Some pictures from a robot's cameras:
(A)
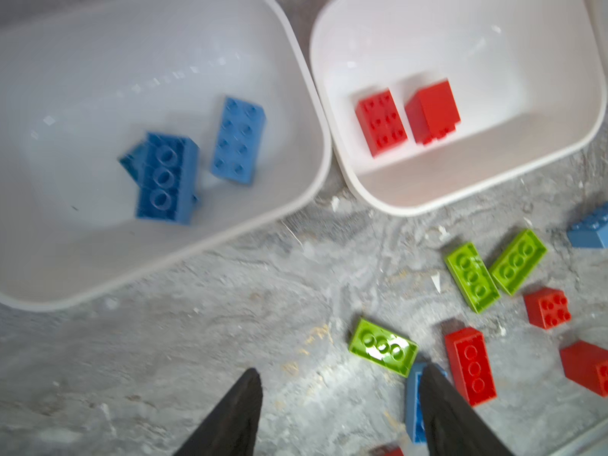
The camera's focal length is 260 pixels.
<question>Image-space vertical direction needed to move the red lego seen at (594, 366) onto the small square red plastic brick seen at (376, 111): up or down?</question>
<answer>Up.</answer>
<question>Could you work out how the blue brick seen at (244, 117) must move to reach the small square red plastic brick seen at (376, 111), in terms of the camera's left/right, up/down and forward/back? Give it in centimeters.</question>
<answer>Right: 11.4 cm, up: 1.4 cm and forward: 1.9 cm.</answer>
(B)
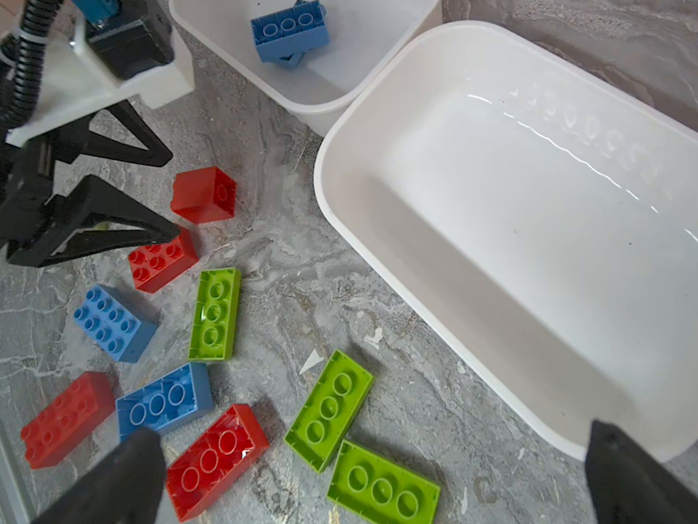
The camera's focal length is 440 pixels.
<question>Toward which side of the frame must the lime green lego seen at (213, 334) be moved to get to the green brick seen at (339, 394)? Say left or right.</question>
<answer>Right.</answer>
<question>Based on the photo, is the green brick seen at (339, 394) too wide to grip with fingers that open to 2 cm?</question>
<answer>Yes.</answer>
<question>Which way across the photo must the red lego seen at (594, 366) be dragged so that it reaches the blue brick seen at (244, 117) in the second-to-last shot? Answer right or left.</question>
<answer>Left.</answer>
